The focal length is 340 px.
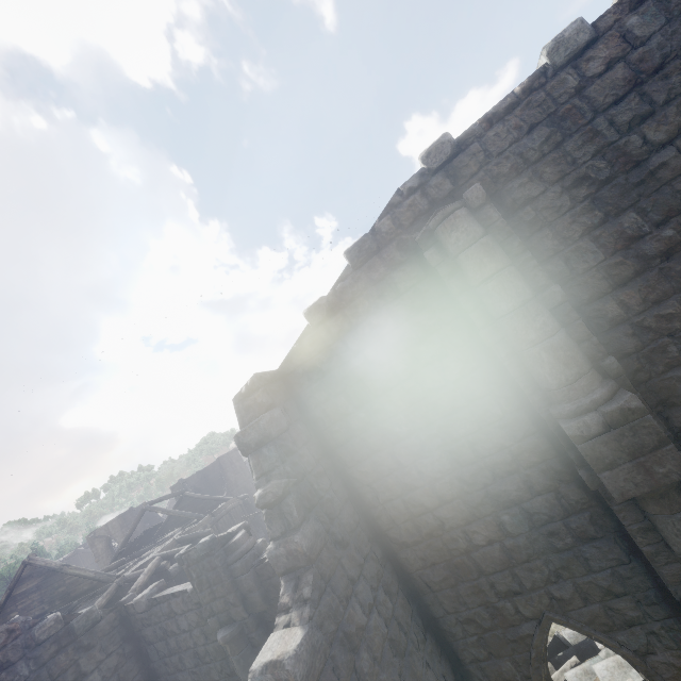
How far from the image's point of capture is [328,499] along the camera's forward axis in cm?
650

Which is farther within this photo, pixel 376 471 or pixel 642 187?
pixel 376 471

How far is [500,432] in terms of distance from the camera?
6.05m

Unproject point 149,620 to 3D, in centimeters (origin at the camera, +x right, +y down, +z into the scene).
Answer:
(-567, 832, 1010)

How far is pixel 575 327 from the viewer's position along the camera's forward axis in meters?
5.26

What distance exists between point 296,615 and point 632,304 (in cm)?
680

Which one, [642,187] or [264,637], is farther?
[264,637]

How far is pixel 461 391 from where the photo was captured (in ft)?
20.5

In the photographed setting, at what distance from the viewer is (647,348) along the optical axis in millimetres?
5188

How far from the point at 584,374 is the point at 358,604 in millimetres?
5086

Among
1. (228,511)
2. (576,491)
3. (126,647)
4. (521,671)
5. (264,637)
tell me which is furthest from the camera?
(228,511)

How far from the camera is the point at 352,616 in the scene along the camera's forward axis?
17.5 feet

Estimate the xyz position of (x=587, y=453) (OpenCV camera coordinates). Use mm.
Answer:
(3545, 1624, 4879)

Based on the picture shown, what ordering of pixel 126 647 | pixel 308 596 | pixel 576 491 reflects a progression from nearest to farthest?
pixel 308 596, pixel 576 491, pixel 126 647

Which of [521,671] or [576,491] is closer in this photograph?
[576,491]

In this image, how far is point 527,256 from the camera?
5.43m

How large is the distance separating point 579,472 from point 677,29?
21.6 ft

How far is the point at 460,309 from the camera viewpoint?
6145 millimetres

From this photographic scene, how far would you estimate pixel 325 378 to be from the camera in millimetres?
7242

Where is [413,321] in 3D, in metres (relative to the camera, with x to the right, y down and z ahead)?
(1.39, -0.35, 6.47)

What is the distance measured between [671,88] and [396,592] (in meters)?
9.33

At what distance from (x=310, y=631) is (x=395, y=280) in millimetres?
5616

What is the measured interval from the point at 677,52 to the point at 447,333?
16.5 feet
